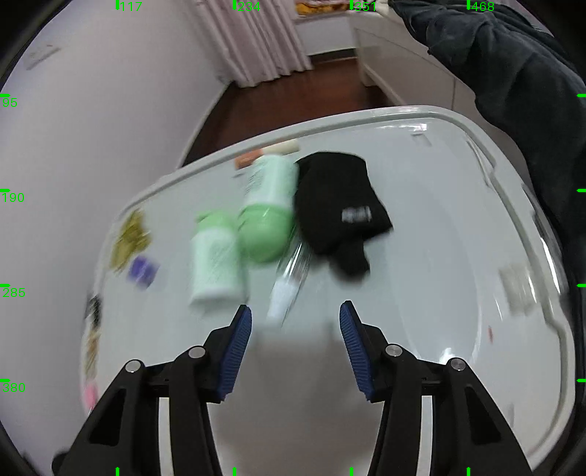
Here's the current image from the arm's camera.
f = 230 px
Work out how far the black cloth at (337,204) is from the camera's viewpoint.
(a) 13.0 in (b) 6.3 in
(b) 6.3 in
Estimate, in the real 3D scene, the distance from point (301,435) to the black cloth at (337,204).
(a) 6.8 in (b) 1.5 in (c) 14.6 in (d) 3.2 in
(a) 6.8 in
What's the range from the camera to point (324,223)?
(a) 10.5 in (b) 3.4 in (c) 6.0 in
(c) 6.0 in
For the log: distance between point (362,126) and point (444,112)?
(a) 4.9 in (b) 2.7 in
(a) 4.9 in
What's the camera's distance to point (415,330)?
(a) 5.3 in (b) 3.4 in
(a) 5.3 in
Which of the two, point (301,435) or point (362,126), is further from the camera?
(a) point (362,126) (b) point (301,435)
(a) point (362,126)
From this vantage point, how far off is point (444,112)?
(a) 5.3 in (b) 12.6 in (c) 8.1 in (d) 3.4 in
(c) 8.1 in
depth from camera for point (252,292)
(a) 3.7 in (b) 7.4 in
(b) 7.4 in
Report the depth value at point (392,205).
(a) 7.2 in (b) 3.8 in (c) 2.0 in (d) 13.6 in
(a) 7.2 in
